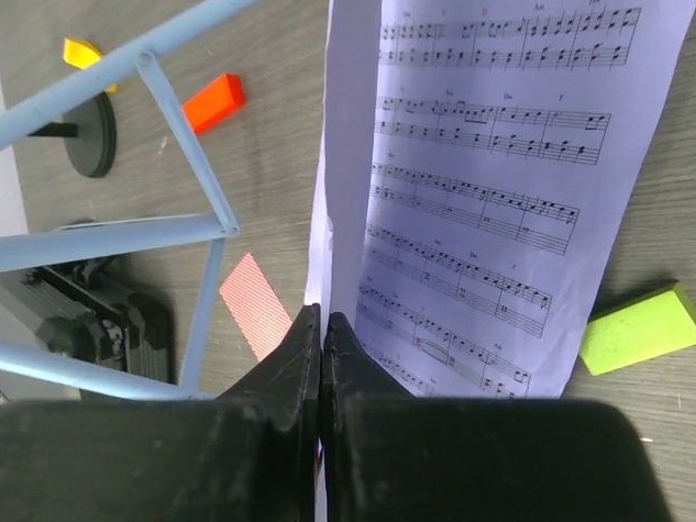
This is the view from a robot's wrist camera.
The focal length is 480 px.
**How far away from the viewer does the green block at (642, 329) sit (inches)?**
8.6 inches.

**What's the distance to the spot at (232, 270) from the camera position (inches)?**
17.0 inches.

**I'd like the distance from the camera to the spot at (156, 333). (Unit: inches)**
19.1 inches.

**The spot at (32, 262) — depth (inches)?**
10.1 inches.

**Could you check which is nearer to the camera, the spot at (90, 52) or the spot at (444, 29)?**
The spot at (444, 29).

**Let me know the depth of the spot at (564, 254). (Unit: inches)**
9.4 inches.

